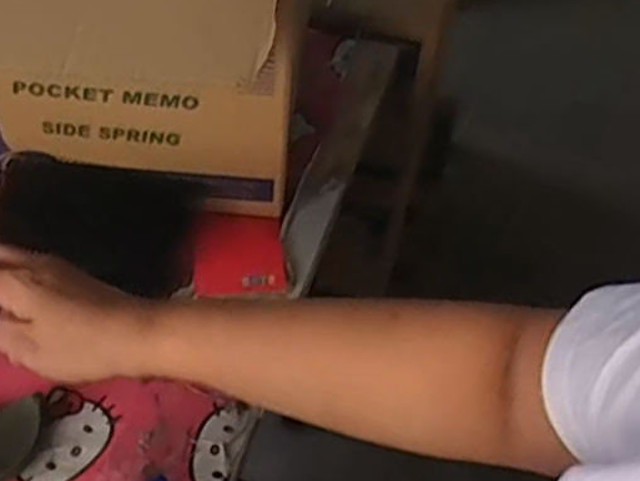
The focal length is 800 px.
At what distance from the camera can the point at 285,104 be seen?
0.651 m

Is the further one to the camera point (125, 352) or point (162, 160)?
point (162, 160)

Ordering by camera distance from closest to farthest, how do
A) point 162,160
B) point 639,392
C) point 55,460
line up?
1. point 639,392
2. point 55,460
3. point 162,160

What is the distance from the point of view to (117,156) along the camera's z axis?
702mm

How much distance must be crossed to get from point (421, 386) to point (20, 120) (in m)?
0.437

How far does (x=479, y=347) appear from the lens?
433mm

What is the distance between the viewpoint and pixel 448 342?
43.5cm

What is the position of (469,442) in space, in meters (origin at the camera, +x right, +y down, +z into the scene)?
(0.082, 0.112, 0.448)

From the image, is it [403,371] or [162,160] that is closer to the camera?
[403,371]

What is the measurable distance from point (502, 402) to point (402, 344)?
0.196 feet

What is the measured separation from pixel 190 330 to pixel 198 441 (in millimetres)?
191

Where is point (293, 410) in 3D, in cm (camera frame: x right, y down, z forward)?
(-1.6, 9.9, 46.5)

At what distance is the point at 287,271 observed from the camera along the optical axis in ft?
2.359

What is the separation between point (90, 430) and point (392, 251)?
0.782m

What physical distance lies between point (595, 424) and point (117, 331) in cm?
25.4

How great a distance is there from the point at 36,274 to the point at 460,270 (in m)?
1.308

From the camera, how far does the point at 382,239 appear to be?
1275 millimetres

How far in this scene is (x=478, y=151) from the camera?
1.850 metres

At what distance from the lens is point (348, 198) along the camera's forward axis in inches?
47.75

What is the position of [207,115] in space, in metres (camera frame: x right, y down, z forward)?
(-0.094, -0.104, 0.662)

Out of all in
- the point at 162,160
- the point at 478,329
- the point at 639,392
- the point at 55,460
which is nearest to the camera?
the point at 639,392

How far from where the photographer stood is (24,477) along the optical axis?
22.63 inches
